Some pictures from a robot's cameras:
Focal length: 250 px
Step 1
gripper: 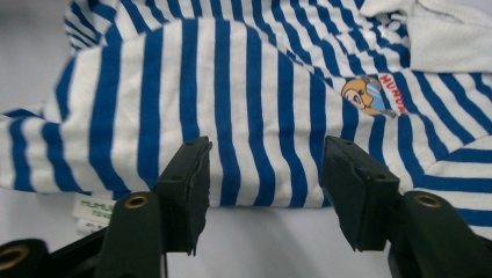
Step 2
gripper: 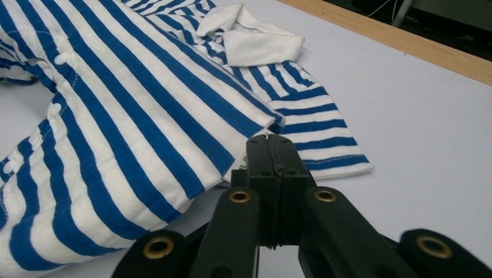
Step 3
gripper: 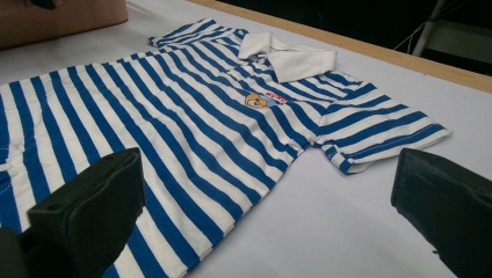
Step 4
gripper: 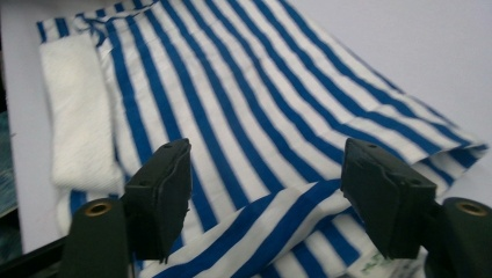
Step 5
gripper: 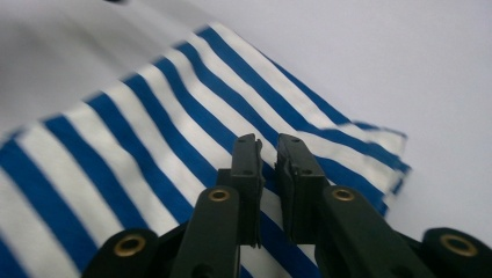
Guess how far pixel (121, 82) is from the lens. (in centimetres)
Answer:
It's 12.4 cm away.
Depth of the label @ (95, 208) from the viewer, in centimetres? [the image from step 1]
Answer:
Around 14.7 cm.
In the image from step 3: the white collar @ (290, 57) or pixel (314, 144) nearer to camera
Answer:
Pixel (314, 144), it seems.
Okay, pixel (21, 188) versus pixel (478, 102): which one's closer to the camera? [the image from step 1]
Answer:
It's pixel (21, 188).
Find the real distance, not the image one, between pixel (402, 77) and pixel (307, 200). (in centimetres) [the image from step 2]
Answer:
Looks like 25.6 cm.
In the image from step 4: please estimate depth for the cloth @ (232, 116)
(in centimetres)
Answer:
The cloth @ (232, 116) sits about 18.0 cm away.
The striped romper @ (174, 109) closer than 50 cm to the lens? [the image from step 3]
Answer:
yep
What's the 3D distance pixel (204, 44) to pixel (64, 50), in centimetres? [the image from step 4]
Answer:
Roughly 12.8 cm in a straight line.
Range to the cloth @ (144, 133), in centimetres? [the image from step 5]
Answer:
12.4 cm.
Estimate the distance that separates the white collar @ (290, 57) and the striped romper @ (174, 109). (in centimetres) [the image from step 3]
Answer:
approx 14.7 cm
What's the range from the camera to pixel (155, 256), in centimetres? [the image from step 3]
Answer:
Roughly 14.0 cm from the viewpoint.
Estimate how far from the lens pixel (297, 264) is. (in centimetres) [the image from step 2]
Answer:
Around 14.2 cm.
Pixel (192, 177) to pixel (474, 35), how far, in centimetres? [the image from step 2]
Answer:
~204.4 cm
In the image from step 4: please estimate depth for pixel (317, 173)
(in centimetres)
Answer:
Depth: 15.1 cm.
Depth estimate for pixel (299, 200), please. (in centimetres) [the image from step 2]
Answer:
7.5 cm, roughly.
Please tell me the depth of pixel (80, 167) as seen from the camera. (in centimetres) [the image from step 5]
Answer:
The depth is 10.5 cm.
